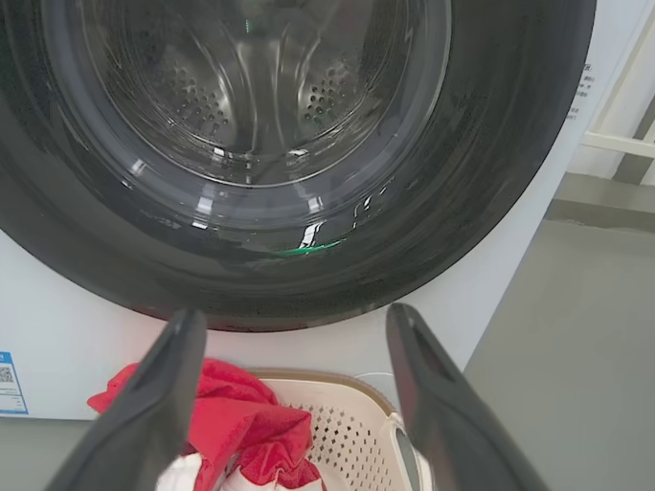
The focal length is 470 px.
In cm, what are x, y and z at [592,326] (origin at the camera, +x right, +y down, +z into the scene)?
(61.4, 19.0, 107.9)

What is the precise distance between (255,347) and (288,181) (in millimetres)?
200

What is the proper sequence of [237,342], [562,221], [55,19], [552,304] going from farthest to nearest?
[562,221] → [552,304] → [237,342] → [55,19]

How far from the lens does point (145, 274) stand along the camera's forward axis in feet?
1.49

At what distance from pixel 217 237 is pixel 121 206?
9.6 cm

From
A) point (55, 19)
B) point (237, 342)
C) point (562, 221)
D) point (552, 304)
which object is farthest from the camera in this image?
point (562, 221)

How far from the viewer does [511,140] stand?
41.4 centimetres

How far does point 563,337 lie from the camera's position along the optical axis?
3.321 feet

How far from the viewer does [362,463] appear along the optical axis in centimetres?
56.4

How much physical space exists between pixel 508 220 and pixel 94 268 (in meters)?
0.41

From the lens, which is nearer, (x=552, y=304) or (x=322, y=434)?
(x=322, y=434)

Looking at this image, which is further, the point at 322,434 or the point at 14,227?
the point at 322,434

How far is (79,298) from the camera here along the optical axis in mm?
453

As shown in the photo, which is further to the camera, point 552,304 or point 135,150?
point 552,304

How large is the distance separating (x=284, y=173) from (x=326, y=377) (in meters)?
0.25

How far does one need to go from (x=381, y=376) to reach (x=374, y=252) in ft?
0.62

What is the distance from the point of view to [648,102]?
4.503 feet

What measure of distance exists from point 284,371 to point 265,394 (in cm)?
6.0

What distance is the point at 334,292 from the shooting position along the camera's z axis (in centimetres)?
48.2

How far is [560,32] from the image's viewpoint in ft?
1.20

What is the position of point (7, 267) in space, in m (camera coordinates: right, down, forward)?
(-0.303, 0.021, 0.423)

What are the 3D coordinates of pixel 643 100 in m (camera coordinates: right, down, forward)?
(0.914, -0.422, 1.369)

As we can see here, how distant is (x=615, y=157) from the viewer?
1472 mm
